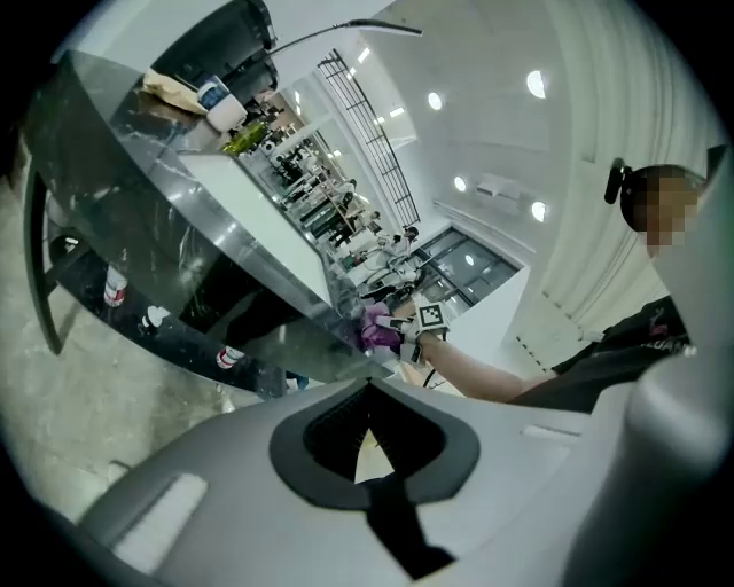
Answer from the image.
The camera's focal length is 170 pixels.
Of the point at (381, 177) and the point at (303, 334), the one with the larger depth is the point at (381, 177).
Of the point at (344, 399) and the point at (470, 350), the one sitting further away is the point at (470, 350).
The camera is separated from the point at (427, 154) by 4.9 m.
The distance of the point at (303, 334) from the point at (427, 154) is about 7.2 m.
